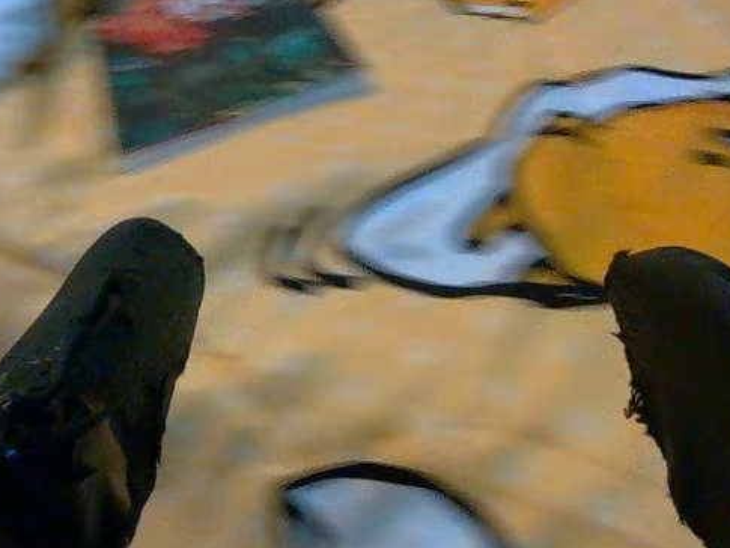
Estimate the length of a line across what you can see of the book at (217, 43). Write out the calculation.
Physical size ≈ 13.1 cm
Endpoints: (109, 80), (316, 11)
Apparent size = √((316 - 109)² + (80 - 11)²) = 218 px
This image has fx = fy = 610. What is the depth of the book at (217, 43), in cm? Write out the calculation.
Depth = focal length × physical size / apparent size = 610 × 13.1 / 218 = 36.7 cm
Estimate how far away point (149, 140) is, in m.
0.317
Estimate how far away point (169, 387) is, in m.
0.088
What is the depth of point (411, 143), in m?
0.293
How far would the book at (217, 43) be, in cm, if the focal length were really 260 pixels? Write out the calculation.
Depth = focal length × physical size / apparent size = 260 × 13.1 / 218 = 15.6 cm
